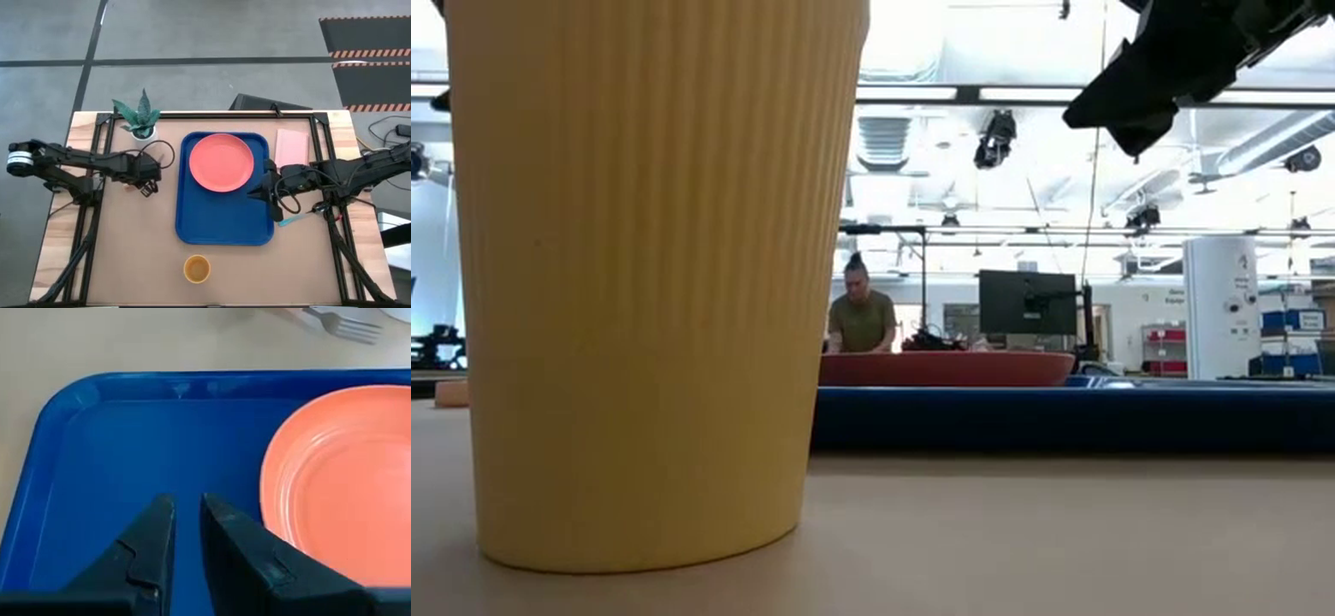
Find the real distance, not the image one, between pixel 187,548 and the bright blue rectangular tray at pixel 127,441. 0.117 m
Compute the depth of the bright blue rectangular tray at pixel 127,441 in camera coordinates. 0.350 m
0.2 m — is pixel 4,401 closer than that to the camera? nope
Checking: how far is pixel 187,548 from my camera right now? 0.297 m
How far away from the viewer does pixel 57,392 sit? 0.351 m
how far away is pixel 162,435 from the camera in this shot 0.356 m
